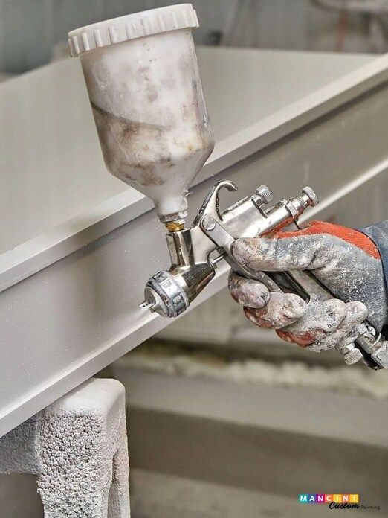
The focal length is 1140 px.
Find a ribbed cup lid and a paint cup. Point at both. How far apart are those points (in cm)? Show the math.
Ribbed cup lid: pixel (132, 27), depth ≈ 85.1 cm
Paint cup: pixel (148, 102), depth ≈ 86.6 cm
Difference in the image plane ≈ 5.4 cm
Depth difference = 86.6 - 85.1 = 1.5 cm
Distance = √(difference in the image plane² + depth difference²) = √(5.4² + 1.5²) = 5.6 cm
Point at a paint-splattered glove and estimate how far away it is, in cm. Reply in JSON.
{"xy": [330, 267], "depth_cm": 93.8}
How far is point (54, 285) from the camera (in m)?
0.99
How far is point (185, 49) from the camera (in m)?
0.88
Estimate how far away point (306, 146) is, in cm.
139.2
